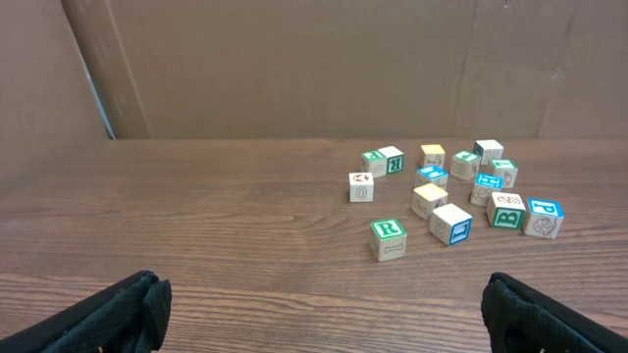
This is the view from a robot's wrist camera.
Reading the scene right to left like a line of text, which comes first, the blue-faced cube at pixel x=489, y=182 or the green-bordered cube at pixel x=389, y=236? the blue-faced cube
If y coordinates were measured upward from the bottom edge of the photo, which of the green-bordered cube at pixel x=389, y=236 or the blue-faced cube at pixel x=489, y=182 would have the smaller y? the green-bordered cube
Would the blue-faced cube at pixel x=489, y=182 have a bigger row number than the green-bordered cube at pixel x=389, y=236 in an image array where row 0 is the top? no
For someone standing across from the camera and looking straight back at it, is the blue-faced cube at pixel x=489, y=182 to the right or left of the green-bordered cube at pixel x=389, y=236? left
